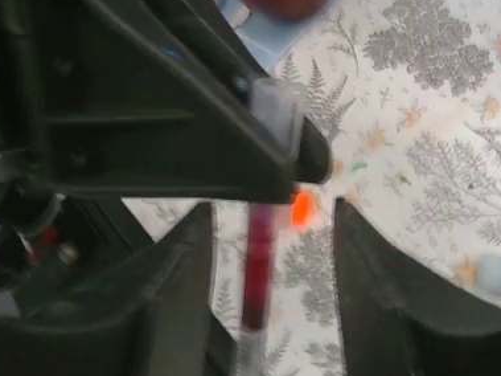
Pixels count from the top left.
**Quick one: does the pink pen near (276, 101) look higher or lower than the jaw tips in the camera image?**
higher

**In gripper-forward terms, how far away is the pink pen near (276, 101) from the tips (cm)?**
2.7

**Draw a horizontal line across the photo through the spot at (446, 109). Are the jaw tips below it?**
yes

